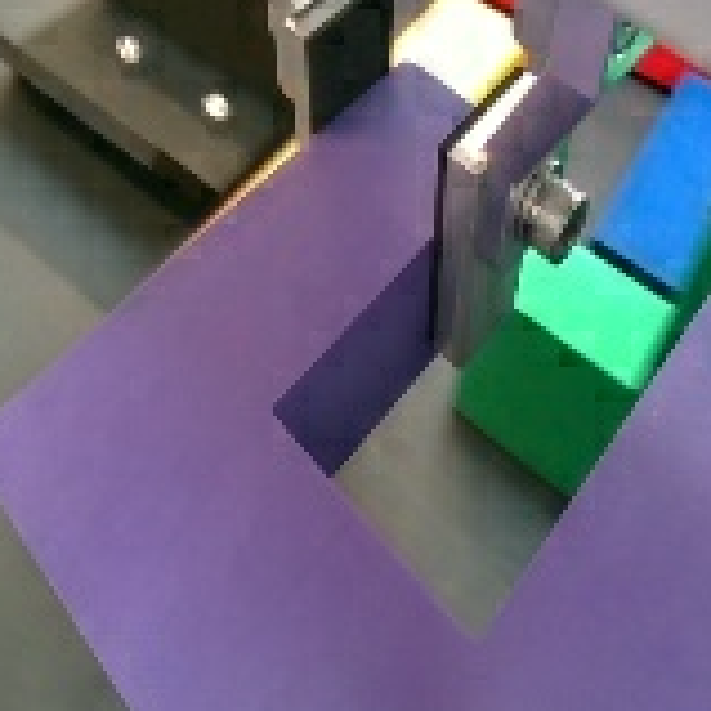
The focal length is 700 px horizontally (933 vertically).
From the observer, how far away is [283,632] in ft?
0.312

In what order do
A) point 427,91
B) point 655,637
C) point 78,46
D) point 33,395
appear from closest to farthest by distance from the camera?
point 655,637, point 33,395, point 427,91, point 78,46

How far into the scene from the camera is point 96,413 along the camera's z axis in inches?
4.49

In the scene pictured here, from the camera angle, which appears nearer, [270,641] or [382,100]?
[270,641]

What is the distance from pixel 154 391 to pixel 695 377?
0.090 metres

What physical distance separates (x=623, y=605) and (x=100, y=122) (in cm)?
21.3

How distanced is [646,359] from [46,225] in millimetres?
216

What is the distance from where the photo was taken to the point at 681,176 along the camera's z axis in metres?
0.255

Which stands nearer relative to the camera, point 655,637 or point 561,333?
point 655,637

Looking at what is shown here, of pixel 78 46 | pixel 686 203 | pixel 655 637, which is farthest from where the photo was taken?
pixel 78 46

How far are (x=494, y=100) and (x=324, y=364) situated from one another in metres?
0.046

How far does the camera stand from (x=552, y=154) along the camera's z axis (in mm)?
123

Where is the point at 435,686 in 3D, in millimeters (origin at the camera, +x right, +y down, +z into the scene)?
(11, 33, 91)

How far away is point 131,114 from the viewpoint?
29.5cm

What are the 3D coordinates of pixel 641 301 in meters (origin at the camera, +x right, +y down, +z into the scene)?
(0.083, -0.011, 0.200)

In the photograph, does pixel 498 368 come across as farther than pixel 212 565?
Yes

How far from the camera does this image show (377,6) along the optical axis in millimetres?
144

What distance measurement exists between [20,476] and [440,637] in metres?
0.067

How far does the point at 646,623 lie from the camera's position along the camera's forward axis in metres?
0.095

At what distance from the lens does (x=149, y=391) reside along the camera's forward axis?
0.116 m

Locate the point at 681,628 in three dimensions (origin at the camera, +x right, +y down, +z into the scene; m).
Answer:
(0.046, 0.029, 0.095)

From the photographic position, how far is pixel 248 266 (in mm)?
130

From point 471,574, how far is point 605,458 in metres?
0.103
